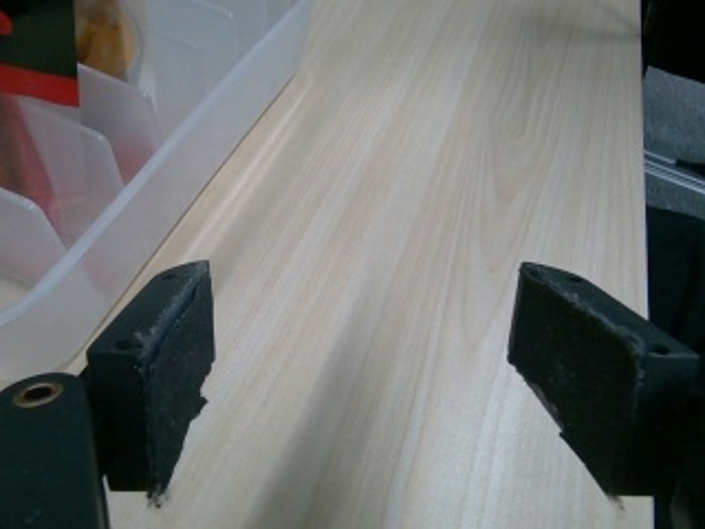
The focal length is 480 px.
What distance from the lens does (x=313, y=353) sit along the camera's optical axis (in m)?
0.171

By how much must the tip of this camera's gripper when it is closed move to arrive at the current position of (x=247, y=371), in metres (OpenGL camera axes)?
(-0.039, -0.031, -0.050)

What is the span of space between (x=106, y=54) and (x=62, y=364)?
0.337ft

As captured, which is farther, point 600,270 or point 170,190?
point 600,270

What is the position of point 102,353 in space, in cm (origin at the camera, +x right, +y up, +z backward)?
(-3.5, -1.3, -6.4)

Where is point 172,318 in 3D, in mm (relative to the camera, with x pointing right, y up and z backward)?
(-29, -9, -76)

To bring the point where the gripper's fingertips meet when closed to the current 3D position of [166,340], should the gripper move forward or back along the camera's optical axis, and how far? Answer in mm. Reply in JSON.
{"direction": "back", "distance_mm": 41}

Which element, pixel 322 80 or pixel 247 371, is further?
pixel 322 80

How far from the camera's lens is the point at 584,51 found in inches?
12.67

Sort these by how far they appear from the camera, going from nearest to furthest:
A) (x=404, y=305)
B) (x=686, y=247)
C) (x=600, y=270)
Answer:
(x=404, y=305), (x=600, y=270), (x=686, y=247)

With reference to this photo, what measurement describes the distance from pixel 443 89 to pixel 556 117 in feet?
0.214

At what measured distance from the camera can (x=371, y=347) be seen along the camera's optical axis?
177mm

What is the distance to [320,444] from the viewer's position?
154mm

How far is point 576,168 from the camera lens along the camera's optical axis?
9.99 inches

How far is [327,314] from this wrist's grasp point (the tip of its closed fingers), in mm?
71

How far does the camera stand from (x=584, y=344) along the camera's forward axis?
8.4cm

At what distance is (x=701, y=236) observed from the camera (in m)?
0.341

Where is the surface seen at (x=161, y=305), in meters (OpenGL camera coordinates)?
(-0.032, -0.007, -0.078)

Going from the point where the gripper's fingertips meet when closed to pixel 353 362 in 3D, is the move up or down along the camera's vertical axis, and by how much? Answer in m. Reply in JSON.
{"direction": "down", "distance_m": 0.029}

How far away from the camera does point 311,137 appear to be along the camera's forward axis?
9.19 inches

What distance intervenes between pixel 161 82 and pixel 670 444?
0.175 metres

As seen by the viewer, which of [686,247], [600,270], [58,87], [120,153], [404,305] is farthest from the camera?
[686,247]

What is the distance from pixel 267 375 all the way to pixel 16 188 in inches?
3.83

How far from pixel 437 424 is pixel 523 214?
112 mm

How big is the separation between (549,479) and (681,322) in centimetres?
19.4

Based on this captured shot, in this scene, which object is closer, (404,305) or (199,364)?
(199,364)

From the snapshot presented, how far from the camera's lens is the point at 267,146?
22.5 centimetres
